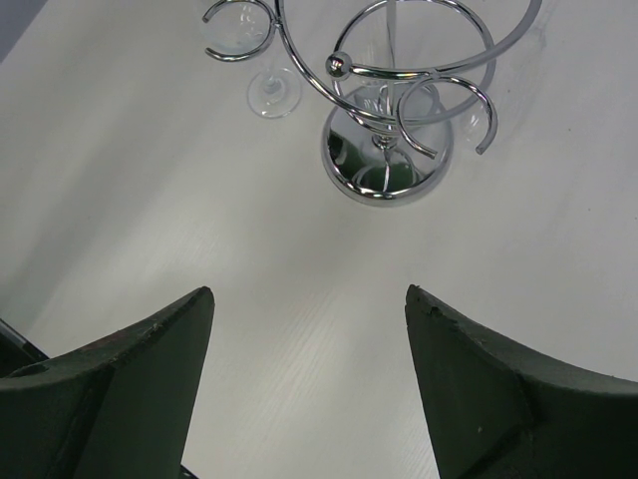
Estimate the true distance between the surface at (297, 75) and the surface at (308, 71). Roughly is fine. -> 281 mm.
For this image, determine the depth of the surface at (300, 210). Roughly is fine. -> 448 mm.
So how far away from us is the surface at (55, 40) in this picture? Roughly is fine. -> 555 mm.
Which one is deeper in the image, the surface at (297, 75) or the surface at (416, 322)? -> The surface at (297, 75).
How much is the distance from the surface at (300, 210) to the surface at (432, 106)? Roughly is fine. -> 190 mm.
